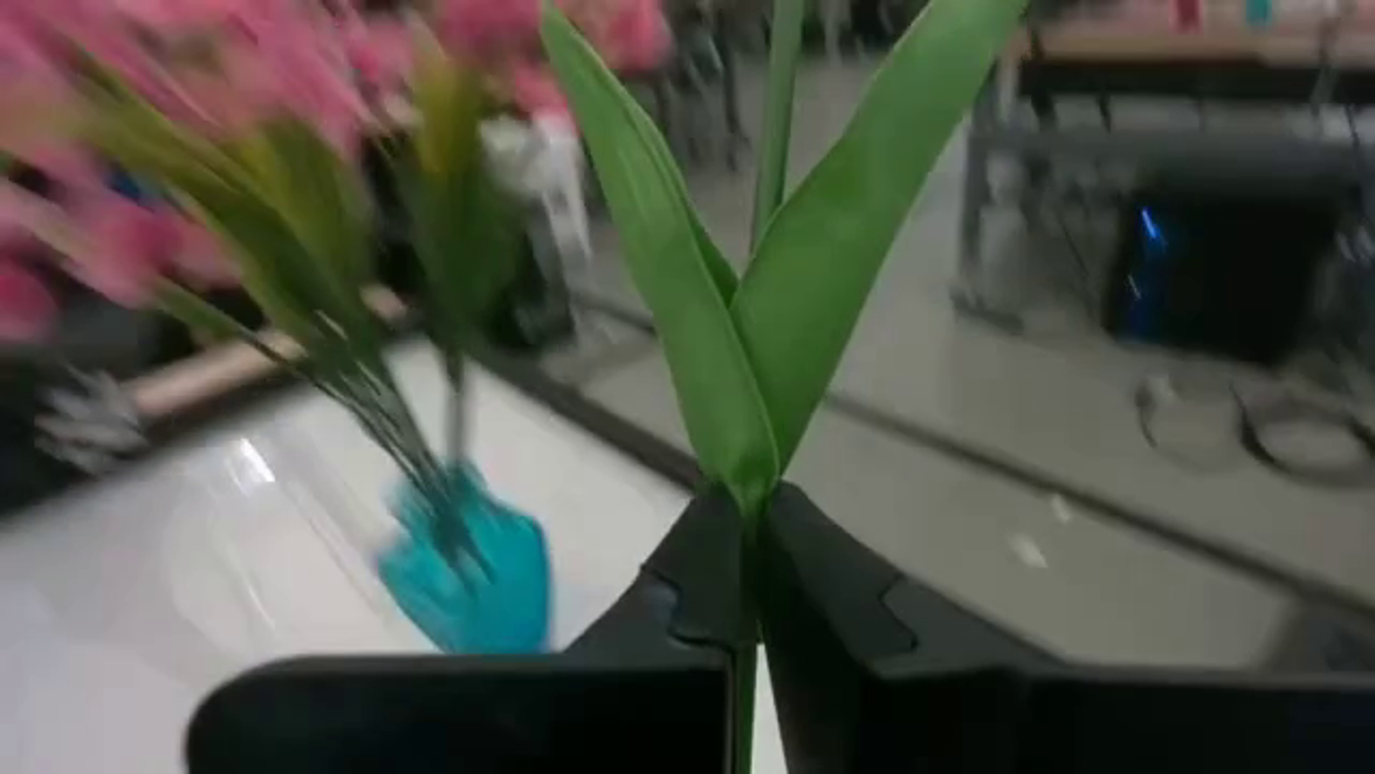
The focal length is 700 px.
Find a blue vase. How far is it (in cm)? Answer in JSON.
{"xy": [475, 605], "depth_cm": 35.1}
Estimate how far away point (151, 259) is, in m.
0.192
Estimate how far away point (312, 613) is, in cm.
44.7
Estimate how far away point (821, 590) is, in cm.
7.1
